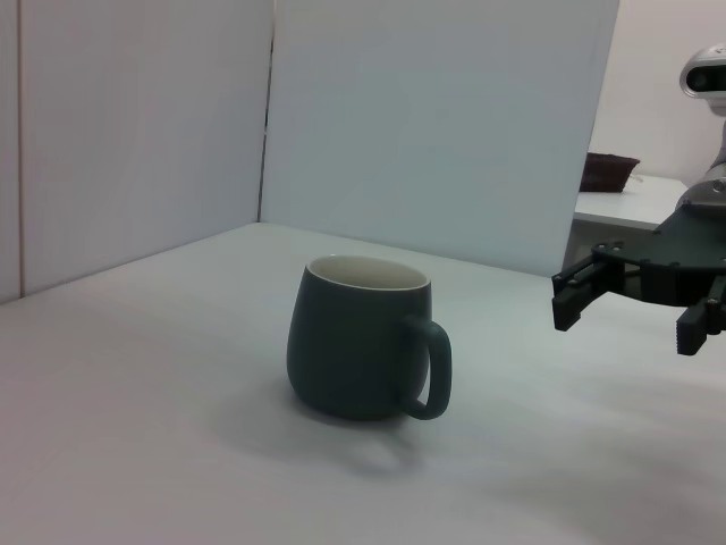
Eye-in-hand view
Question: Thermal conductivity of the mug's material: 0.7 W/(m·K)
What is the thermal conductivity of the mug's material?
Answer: The mug's material has a thermal conductivity of 0.7 W/(m·K).

Question: How much more depth does pixel (418, 204) have than pixel (20, 156) in centimeters?
Answer: 33.4

Question: Quick one: pixel (457, 376) or the cup located at (360, 342), which is farther out from the camera?
Answer: pixel (457, 376)

Question: What depth does the camera see pixel (410, 221) at in centimeters?
Answer: 87.2

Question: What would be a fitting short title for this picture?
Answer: Dark mug beside a robot gripper

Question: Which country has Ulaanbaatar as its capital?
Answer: Mongolia

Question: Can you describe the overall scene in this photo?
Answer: A dark mug with a pale interior stands on a white surface, with plain light-coloured panels behind it. At the right edge is part of a robotic arm with a dark two-fingered gripper. Behind that, a dark brown object sits on another white surface.

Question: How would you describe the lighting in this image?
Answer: Bright and diffuse, with soft shadows

Question: How far from the camera would you say pixel (315, 84) is in centimeters?
Answer: 87.1

